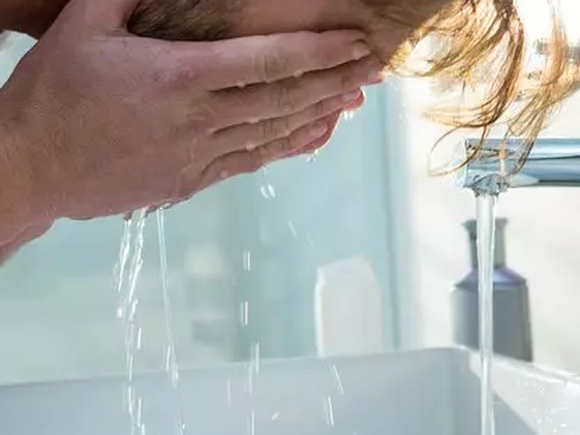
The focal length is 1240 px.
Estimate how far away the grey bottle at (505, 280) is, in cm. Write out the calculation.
Opposite edges: (498, 217), (505, 357)
Real size ≈ 12.8 cm
Size in pixels = √((505 - 498)² + (357 - 217)²) = 140 px
Depth = focal length × real size / size in pixels = 1240 × 12.8 / 140 = 113.4 cm
